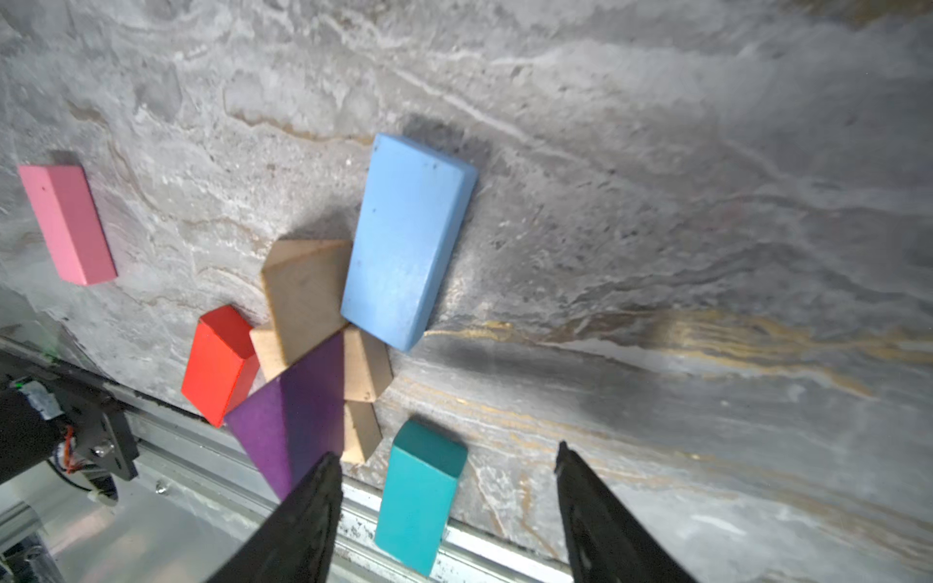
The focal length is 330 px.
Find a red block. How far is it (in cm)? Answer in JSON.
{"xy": [219, 363], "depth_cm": 15.5}
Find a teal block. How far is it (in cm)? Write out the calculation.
Pixel: (419, 494)
Opposite edges: (385, 484), (451, 505)
Size in pixels = √((451 - 385)² + (505 - 484)²) = 69 px
Physical size ≈ 2.8 cm
Distance = focal length · physical size / size in pixels = 330 · 2.8 / 69 = 13.4 cm
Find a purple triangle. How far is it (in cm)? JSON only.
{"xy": [298, 414], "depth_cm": 10.9}
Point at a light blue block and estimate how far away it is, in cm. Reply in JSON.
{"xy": [409, 242], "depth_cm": 10.2}
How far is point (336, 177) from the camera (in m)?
0.120
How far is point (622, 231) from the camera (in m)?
0.092
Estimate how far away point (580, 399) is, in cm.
11.0
